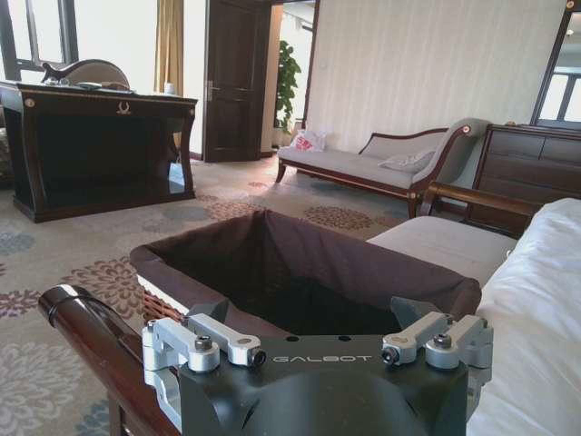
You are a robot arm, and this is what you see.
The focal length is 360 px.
Need the closer of the point at (x=453, y=173) and the point at (x=506, y=381) to the camera.
a) the point at (x=506, y=381)
b) the point at (x=453, y=173)
-> a)
How far apart are the point at (x=453, y=173) and the point at (x=63, y=144) in real space, point to point?
a) 2.98 meters
b) 2.02 meters
-> a)
What's the distance from my viewpoint to the point at (x=509, y=104)?
a) 6.06 meters
b) 2.99 meters
-> b)
Estimate the camera's range to the point at (x=61, y=420).
a) 1.77 meters
b) 3.28 meters
c) 0.95 meters
d) 0.51 meters
-> c)
How far would I have to move to get from the point at (x=506, y=381) to the point at (x=468, y=100) in a straight line?
a) 6.95 meters
b) 4.84 meters
c) 9.98 meters
d) 3.37 meters
-> d)
